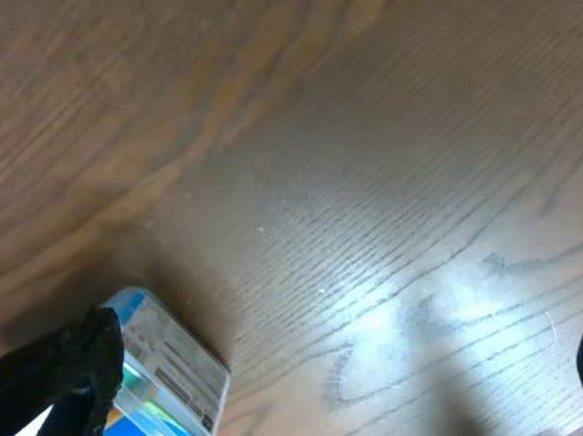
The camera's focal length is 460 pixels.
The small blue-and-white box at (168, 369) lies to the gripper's left.
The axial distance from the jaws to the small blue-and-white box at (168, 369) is 6.1 inches.
